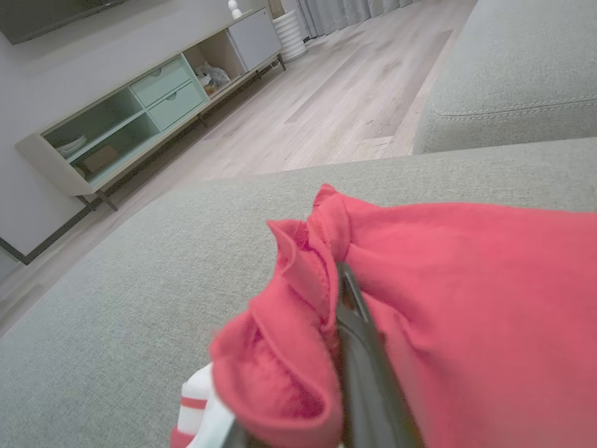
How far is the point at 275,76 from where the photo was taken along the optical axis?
2759 millimetres

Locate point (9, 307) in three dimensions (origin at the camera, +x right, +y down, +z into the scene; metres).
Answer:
(-1.320, 0.382, 1.426)

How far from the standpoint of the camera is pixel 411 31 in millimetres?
2088

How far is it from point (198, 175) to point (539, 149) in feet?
5.311

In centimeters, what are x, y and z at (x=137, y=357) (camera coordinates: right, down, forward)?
(-10.7, 8.8, 20.3)

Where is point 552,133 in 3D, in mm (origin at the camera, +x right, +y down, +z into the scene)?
(271, -98, 309)

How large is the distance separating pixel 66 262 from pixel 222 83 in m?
1.683

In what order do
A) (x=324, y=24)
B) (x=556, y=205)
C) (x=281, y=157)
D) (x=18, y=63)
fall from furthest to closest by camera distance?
(x=324, y=24) → (x=18, y=63) → (x=281, y=157) → (x=556, y=205)

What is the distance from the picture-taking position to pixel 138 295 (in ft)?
0.869

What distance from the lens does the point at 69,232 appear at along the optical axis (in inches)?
72.90

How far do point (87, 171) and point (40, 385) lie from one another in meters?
1.915

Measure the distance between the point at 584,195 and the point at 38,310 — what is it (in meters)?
0.493

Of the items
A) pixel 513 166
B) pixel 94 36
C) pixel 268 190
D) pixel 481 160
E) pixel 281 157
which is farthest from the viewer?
pixel 94 36

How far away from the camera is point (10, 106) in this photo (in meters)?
1.676

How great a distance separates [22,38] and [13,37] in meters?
0.040

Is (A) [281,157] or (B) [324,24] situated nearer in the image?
(A) [281,157]

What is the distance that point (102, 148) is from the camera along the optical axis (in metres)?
1.864

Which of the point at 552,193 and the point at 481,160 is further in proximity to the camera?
the point at 481,160

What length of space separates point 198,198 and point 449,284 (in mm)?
355

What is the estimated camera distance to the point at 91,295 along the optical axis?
1.013ft

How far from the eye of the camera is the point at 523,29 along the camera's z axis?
407 millimetres

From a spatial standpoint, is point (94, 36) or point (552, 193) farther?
point (94, 36)

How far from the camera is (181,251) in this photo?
0.293m
